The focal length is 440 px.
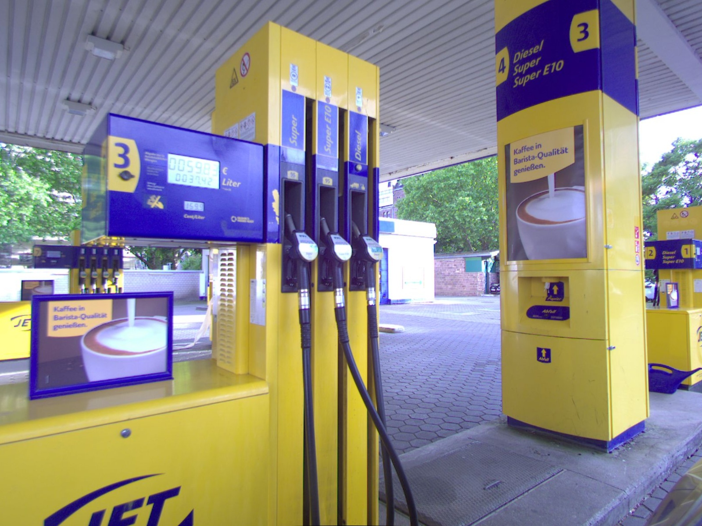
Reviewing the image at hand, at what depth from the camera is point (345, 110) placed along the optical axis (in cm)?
160

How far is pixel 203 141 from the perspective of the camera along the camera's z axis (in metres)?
1.30

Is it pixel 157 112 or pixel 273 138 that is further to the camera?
pixel 273 138

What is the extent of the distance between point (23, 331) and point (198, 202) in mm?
7123

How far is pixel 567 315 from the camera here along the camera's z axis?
17.6 m

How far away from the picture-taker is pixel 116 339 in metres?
7.75

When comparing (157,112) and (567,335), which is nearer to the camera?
(157,112)

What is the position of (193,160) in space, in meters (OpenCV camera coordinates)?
(-0.46, -0.29, 1.26)

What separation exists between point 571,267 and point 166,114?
3.13 metres

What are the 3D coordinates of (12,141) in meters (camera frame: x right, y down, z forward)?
(-8.16, -2.83, 10.44)

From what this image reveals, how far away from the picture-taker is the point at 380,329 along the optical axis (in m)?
11.6

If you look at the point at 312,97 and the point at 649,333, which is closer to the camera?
the point at 312,97

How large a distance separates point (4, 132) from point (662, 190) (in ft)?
93.3

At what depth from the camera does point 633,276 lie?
358 centimetres

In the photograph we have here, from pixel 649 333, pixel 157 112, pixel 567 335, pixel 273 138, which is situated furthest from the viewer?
pixel 567 335

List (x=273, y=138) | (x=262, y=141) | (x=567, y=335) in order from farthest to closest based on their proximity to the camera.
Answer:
(x=567, y=335) → (x=262, y=141) → (x=273, y=138)

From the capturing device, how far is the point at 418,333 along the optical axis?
10797mm

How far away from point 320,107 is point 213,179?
46cm

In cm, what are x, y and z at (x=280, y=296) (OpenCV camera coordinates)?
(-336, 154, 2072)

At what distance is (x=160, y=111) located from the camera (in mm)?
1266

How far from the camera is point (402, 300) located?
2394 centimetres

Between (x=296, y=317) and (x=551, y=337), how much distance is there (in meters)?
8.41

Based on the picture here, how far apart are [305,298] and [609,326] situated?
1194cm
